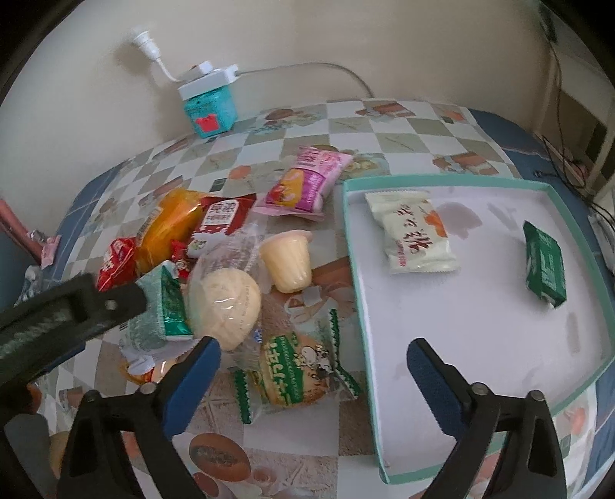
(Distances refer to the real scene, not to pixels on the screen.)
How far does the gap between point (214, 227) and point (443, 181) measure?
0.229 m

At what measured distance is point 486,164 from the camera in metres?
0.239

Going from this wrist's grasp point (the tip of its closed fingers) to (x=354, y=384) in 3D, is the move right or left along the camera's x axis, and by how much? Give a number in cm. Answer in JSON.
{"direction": "right", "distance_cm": 2.6}

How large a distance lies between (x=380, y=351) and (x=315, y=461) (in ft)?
0.301

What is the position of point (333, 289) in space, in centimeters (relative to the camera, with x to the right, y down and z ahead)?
(1.7, 1.5, 18.6)

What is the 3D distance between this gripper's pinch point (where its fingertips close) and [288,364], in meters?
0.030

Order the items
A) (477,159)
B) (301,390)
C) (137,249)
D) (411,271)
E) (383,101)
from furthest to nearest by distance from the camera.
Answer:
(383,101) → (477,159) → (137,249) → (411,271) → (301,390)

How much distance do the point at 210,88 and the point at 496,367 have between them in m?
0.537

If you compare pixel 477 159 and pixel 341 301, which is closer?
pixel 341 301

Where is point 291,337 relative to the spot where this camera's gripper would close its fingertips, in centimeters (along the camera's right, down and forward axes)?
(-1.4, 0.7, 2.0)

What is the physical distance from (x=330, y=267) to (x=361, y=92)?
402mm

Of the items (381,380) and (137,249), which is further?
(137,249)

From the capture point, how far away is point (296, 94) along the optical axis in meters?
0.374

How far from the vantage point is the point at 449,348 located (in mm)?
145

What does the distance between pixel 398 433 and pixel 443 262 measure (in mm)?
131

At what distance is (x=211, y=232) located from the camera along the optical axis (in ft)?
0.664

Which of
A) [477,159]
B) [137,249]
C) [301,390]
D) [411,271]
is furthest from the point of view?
[477,159]

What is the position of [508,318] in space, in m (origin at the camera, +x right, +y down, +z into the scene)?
(0.165, 0.040, 0.144)

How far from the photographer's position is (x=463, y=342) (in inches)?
5.69

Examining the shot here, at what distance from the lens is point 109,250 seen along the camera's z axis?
0.644ft

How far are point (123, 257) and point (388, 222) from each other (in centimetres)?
26.3

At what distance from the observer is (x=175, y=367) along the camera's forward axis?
7.7cm

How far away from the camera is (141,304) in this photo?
112 mm

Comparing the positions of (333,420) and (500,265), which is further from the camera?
(500,265)

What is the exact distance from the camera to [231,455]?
12.7cm

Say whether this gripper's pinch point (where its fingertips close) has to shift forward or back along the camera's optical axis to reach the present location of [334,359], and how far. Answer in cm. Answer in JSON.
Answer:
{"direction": "forward", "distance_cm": 2.0}

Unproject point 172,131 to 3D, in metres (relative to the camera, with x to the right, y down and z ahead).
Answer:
(-0.327, -0.327, 0.414)
